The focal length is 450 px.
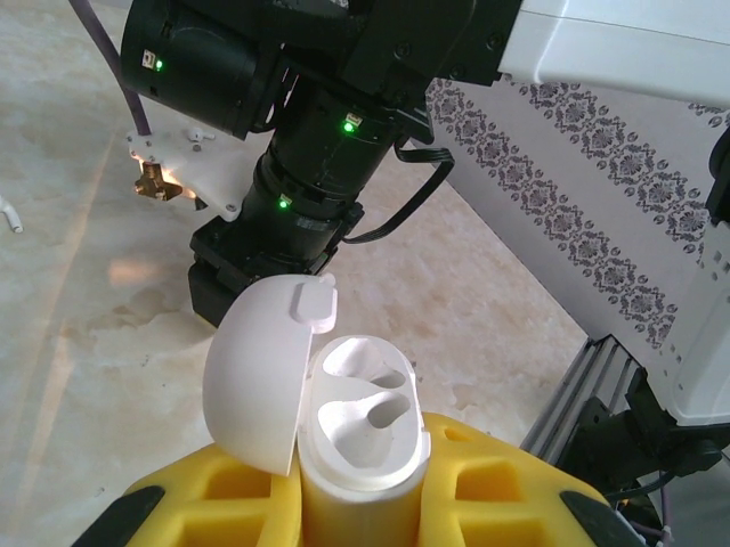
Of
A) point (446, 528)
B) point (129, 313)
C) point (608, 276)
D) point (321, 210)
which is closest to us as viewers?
point (446, 528)

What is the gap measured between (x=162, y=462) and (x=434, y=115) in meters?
0.767

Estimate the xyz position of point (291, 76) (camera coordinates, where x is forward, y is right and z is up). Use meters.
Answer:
(0.206, -0.030, 0.092)

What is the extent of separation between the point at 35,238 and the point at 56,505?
182 mm

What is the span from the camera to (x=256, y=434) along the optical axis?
0.061 meters

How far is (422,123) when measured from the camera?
20.6 centimetres

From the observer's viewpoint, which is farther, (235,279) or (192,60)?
(235,279)

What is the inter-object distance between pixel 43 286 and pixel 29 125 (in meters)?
0.167

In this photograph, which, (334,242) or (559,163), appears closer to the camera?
(334,242)

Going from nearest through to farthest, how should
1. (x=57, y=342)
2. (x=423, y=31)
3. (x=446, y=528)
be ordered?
(x=446, y=528) → (x=423, y=31) → (x=57, y=342)

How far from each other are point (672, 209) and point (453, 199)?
32.2 centimetres

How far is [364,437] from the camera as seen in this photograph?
71 mm

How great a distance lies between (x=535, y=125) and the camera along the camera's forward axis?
2.456ft

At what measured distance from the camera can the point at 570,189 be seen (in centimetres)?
73.9

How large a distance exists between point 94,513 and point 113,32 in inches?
20.69

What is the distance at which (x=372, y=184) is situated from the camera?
635 millimetres

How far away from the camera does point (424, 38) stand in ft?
0.530

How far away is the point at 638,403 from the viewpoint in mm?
440

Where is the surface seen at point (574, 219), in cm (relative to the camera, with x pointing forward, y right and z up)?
(74.5, 36.2, 9.7)

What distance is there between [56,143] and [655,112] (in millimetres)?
749

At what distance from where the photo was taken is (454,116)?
831mm

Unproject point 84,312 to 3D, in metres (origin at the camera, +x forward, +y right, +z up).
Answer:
(0.300, -0.184, -0.024)

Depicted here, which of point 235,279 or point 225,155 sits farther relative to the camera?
point 225,155
